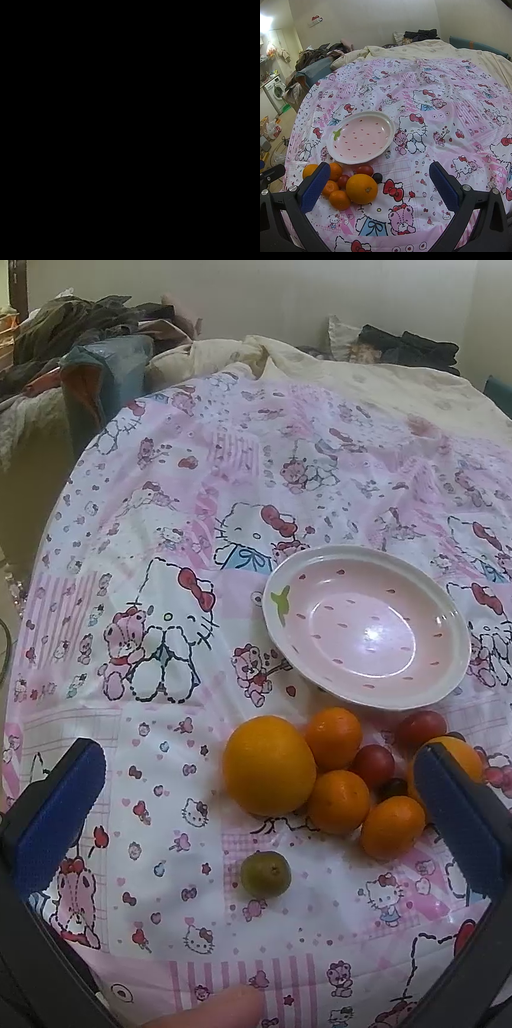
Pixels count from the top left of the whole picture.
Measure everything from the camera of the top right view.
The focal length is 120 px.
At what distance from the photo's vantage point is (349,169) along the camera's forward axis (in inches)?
10.58

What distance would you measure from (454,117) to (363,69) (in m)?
0.59

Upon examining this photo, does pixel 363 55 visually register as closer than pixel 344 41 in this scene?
Yes

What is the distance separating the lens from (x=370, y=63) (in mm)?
724

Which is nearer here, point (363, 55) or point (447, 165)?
point (447, 165)

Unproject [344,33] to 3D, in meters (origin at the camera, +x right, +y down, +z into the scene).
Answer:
(-0.534, -1.235, 1.170)

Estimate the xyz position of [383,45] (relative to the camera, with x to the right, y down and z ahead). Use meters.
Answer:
(-0.016, -1.015, 1.270)

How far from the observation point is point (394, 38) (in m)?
1.32

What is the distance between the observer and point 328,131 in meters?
0.37

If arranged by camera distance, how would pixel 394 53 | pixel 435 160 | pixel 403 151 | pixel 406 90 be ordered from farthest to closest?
pixel 394 53
pixel 406 90
pixel 403 151
pixel 435 160

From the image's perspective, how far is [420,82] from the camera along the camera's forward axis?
0.50m

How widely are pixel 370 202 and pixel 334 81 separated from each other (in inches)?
23.91

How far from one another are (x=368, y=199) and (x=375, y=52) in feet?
3.41

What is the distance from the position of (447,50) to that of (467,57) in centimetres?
24.9

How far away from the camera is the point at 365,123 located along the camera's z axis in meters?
0.39

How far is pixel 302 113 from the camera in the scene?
45.3 centimetres

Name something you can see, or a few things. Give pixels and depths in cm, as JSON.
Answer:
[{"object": "plate", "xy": [389, 120], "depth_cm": 34.8}]

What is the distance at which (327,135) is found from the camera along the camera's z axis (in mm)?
355
